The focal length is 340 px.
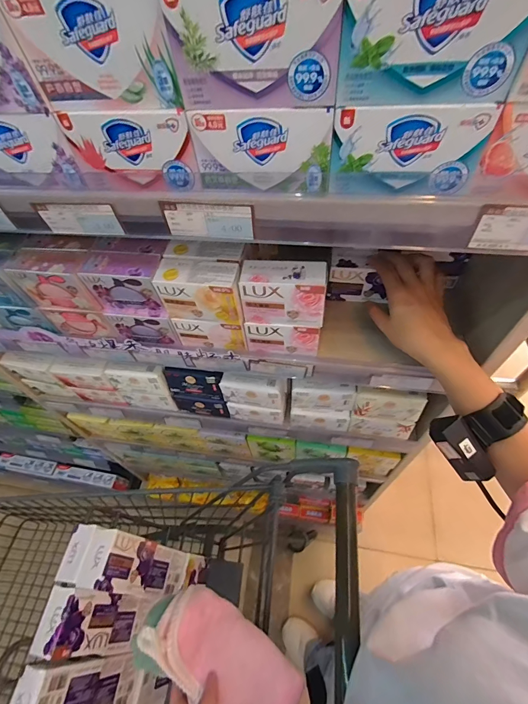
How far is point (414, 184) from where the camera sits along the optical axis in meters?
0.247

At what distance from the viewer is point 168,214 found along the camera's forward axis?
0.290m

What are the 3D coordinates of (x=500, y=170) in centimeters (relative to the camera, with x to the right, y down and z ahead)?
(15.9, -12.3, 23.1)

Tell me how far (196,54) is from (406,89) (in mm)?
124

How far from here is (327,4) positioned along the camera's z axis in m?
0.175

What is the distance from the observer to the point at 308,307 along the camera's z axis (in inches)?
14.51

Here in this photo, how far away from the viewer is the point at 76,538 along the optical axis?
1.502 feet

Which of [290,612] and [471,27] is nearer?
[471,27]

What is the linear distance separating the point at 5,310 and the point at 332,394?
18.83 inches

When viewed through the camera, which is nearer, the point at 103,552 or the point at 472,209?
the point at 472,209

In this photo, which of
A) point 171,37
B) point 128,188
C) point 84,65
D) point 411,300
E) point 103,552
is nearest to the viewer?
point 171,37

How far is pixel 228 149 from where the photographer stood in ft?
0.796

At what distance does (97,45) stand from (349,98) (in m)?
0.156

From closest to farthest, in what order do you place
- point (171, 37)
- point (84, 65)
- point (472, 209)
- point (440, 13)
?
1. point (440, 13)
2. point (171, 37)
3. point (84, 65)
4. point (472, 209)

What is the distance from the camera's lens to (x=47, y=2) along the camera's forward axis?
0.194 metres

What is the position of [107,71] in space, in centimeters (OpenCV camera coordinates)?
(-10.0, -17.9, 21.8)

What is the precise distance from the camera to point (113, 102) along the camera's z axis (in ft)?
0.762

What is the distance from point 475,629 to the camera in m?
0.228

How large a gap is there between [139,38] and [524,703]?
1.367 ft

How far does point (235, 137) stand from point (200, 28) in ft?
0.191

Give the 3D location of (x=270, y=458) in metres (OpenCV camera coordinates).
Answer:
(0.016, 0.251, 0.805)

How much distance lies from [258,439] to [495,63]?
66.4 centimetres
